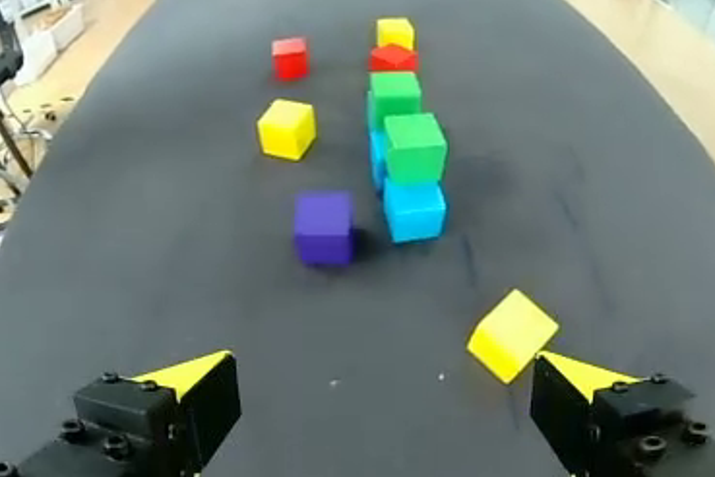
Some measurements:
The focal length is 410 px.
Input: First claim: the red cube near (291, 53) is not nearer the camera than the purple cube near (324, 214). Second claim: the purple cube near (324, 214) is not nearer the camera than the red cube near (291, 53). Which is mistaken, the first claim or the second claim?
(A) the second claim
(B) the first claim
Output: (A) the second claim
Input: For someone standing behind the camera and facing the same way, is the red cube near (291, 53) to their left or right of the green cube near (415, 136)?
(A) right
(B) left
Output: (B) left
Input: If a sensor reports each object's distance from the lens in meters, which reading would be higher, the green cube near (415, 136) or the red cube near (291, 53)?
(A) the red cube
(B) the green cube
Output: (A) the red cube
